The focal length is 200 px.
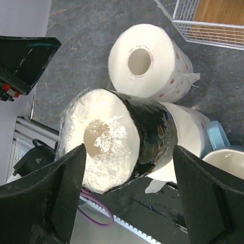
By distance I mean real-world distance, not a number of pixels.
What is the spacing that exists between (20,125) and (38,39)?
483 mm

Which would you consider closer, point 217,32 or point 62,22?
point 217,32

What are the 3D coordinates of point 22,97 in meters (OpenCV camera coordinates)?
(-0.323, -0.080, 0.658)

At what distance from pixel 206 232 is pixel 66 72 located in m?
0.525

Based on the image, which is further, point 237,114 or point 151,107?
point 237,114

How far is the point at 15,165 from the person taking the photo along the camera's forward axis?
38.4 centimetres

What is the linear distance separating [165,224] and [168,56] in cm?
30.9

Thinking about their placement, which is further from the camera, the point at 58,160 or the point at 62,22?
the point at 62,22

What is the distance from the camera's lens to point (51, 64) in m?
0.576

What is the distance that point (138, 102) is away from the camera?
20.1 centimetres

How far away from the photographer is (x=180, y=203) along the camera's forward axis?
0.363m

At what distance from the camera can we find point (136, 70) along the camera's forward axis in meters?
0.294

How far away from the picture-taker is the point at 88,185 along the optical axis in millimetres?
199

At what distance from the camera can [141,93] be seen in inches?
11.25

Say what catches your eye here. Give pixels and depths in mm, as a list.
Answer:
- dark roll (149, 136): 185 mm

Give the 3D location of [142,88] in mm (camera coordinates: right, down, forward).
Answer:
(29, -49, 285)

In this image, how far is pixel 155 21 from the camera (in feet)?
1.313

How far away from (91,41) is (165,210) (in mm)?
419
